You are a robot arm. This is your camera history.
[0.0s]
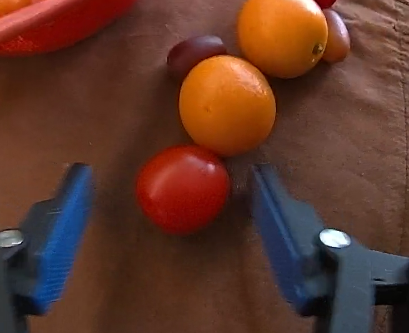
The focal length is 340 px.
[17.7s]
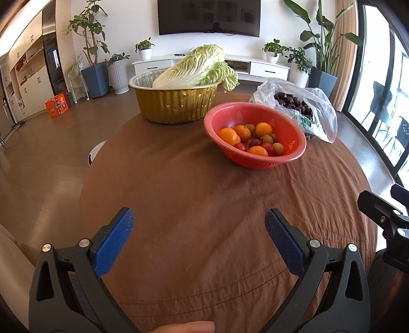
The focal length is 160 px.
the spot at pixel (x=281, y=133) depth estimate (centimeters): 30
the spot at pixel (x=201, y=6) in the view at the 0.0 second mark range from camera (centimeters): 16
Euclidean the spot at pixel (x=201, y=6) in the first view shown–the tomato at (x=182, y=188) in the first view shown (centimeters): 10
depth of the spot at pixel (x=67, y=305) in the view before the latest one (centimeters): 12
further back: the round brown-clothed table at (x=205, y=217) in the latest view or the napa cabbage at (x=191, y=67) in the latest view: napa cabbage
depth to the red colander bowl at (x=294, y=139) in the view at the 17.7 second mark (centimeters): 26
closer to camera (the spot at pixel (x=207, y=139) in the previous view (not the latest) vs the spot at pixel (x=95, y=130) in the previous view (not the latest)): spot at pixel (x=207, y=139) in the previous view (not the latest)
